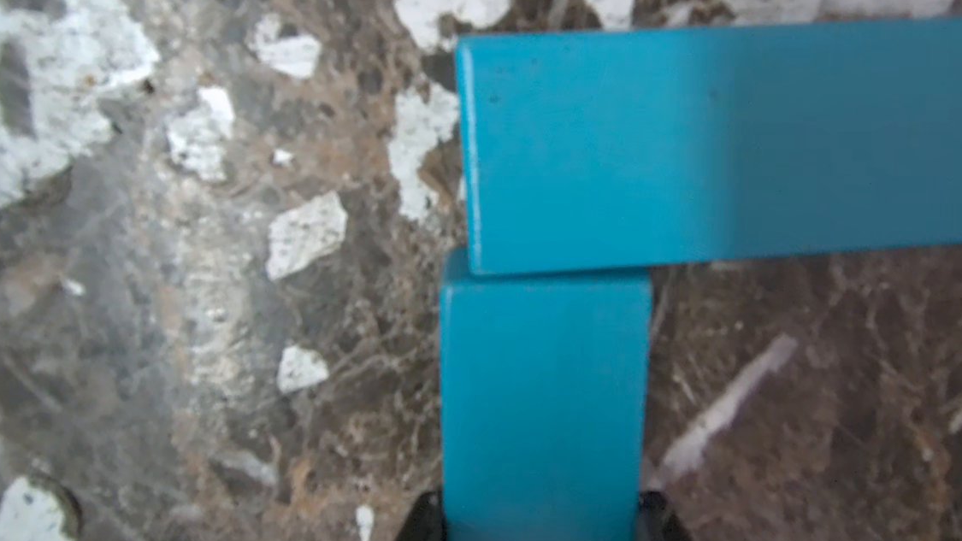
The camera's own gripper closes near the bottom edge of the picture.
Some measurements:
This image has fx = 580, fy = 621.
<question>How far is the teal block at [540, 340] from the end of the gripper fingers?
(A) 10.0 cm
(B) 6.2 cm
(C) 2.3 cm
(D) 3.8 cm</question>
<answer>(D) 3.8 cm</answer>
